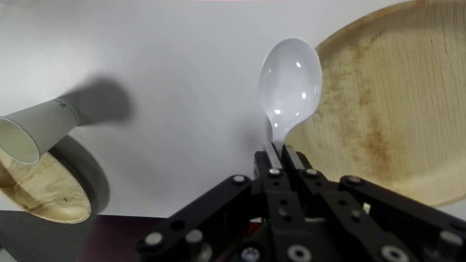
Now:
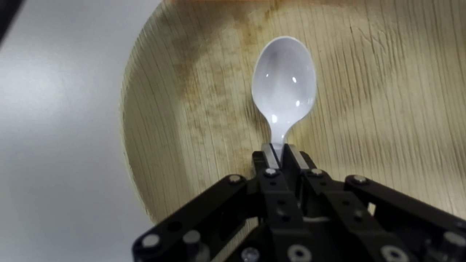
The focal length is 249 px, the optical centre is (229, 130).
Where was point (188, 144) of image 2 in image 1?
[311, 123]
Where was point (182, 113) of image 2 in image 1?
hidden
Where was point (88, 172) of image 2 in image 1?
[233, 149]
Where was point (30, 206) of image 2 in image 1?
[190, 175]
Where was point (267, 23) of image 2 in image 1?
[372, 45]
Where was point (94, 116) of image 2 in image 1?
[238, 114]
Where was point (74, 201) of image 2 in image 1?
[224, 168]
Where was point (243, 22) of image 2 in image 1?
[355, 46]
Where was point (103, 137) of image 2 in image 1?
[245, 126]
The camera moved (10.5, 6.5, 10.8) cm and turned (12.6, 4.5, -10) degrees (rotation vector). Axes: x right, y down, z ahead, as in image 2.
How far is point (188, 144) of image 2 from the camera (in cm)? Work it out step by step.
Match in image 1: (311, 123)
Lens distortion: small
With the camera's turn undone = (311, 123) rotated by (-12.6, -4.5, 10) degrees = (287, 190)
Shift in x = 287 - 188 = 99 px
Pixels from centre = 287 - 229 = 58 px
Depth = (focal length × move right - pixels from centre × move ahead) / shift = (249 × 10.5 - 58 × 10.8) / 99 = (2614.5 - 626.4) / 99 = 1988.1 / 99 = 20.1 cm
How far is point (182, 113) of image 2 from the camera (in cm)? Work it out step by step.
Match in image 1: hidden, so can't triangulate
Estimated depth ≈ 19.5 cm
